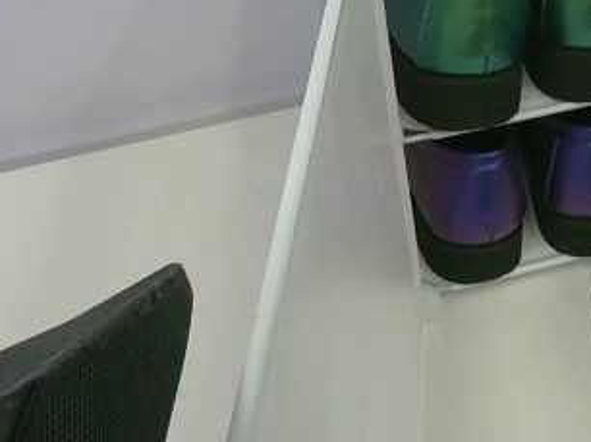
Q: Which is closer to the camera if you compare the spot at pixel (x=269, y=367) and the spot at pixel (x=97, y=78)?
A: the spot at pixel (x=269, y=367)
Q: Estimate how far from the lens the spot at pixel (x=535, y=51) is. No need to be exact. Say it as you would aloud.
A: four hundred forty millimetres
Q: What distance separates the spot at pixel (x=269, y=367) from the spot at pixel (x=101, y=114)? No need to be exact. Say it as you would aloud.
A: six hundred thirty-four millimetres
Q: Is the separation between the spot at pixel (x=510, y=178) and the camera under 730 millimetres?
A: yes
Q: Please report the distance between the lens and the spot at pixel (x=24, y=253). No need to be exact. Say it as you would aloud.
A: six hundred seventy-four millimetres
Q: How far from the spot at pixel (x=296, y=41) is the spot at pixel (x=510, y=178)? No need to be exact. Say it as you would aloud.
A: three hundred thirteen millimetres
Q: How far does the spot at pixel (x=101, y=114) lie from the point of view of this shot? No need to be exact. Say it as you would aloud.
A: seven hundred fifty-nine millimetres
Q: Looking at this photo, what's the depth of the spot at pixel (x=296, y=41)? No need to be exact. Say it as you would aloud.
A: seven hundred thirty millimetres
